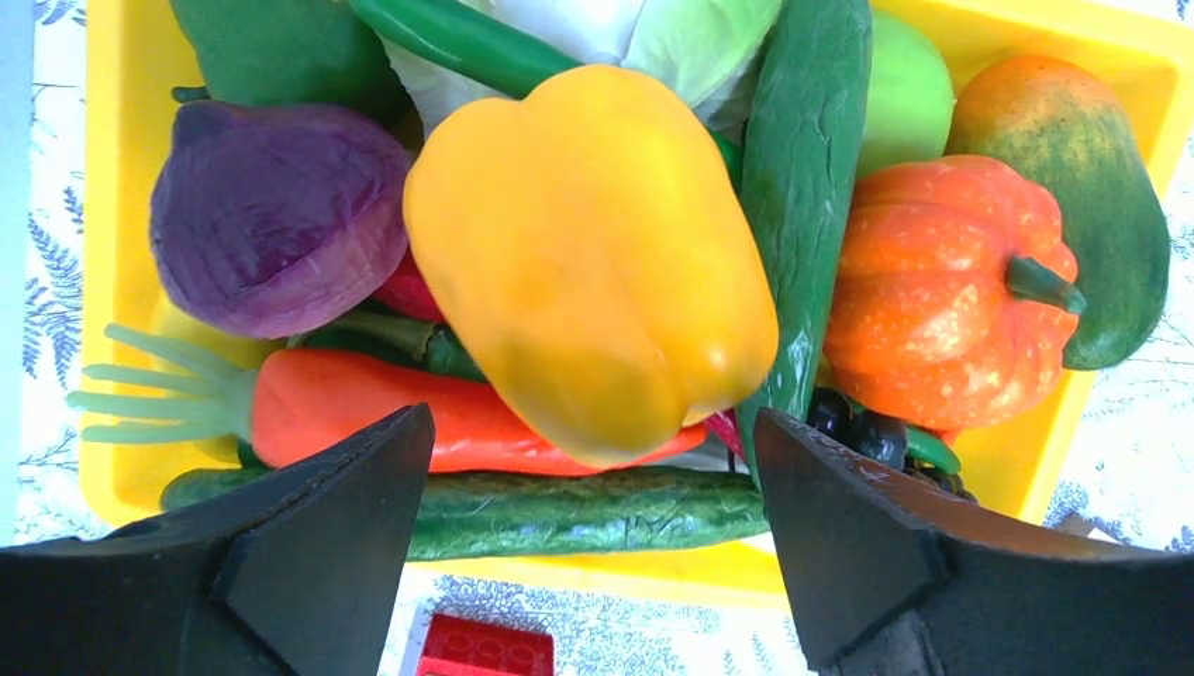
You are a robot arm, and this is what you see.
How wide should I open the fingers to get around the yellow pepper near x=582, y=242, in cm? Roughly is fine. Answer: 6 cm.
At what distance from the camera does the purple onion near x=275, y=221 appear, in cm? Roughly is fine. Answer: 15 cm.
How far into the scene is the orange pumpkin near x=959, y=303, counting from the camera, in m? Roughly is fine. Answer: 0.15 m.
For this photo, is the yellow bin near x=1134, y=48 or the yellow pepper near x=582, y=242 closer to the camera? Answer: The yellow pepper.
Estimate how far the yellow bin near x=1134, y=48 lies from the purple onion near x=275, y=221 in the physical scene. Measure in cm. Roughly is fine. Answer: 28 cm.
